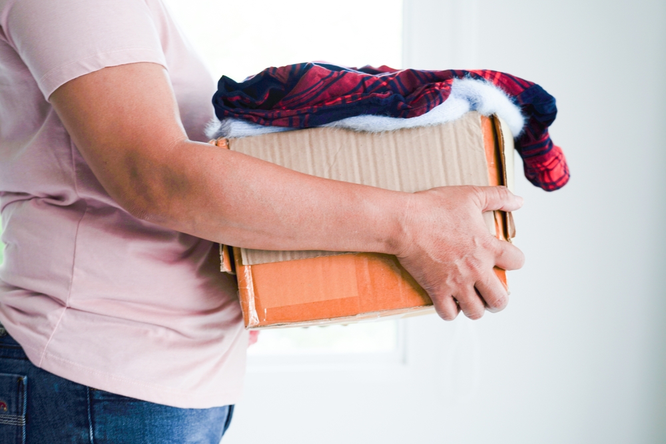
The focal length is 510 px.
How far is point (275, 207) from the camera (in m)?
0.430
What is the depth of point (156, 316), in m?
0.501
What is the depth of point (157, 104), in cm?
40.9
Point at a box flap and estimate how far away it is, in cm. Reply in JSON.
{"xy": [376, 162], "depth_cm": 50.0}
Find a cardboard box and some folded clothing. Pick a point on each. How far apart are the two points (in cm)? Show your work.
Cardboard box: at (367, 166), depth ≈ 50.0 cm
Folded clothing: at (397, 102), depth ≈ 48.1 cm
Difference across the image ≈ 6.3 cm
Depth difference = 50.0 − 48.1 = 1.9 cm
Distance = √(difference across the image² + depth difference²) = √(6.3² + 1.9²) = 6.6 cm
